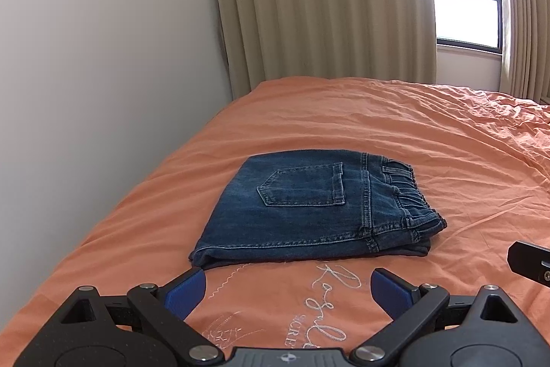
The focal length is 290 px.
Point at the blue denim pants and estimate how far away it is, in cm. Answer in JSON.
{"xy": [309, 211], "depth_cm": 43.0}
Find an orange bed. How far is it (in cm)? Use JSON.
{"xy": [457, 162], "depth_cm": 53.4}
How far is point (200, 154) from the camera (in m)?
0.64
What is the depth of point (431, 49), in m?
1.33
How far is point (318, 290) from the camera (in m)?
0.36
